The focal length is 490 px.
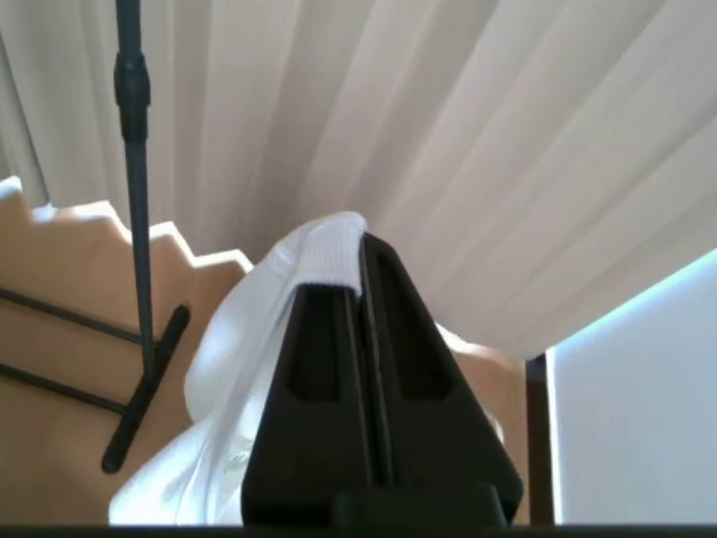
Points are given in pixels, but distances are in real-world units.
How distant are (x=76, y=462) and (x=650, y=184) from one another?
1222 mm

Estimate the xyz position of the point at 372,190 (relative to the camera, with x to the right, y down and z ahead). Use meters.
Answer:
(0.028, -0.163, 1.015)

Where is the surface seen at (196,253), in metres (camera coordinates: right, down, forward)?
(-0.431, -0.042, 1.259)

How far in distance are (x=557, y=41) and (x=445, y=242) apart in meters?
0.47

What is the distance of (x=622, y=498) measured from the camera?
1.01m

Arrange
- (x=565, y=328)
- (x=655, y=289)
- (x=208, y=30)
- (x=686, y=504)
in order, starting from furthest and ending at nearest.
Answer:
1. (x=565, y=328)
2. (x=655, y=289)
3. (x=686, y=504)
4. (x=208, y=30)

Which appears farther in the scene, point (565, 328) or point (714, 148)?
point (565, 328)

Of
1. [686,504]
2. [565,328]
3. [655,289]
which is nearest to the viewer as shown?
[686,504]

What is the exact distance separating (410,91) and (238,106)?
0.33m

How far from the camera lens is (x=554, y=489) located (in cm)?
118.3

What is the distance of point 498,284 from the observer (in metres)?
1.19

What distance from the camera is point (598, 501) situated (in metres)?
1.06

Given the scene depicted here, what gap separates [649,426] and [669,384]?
0.09 m

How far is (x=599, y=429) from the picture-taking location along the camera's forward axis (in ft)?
3.70

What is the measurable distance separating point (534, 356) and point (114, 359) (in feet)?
3.63

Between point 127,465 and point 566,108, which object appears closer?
point 566,108

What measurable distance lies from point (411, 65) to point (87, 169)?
819 mm

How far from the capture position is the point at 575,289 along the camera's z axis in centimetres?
115.4

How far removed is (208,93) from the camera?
865mm

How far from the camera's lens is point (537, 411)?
1.34 m

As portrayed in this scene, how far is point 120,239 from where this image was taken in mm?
1253

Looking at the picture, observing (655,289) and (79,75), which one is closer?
(79,75)

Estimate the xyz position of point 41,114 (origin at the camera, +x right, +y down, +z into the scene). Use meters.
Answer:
(-0.671, -0.328, 0.963)
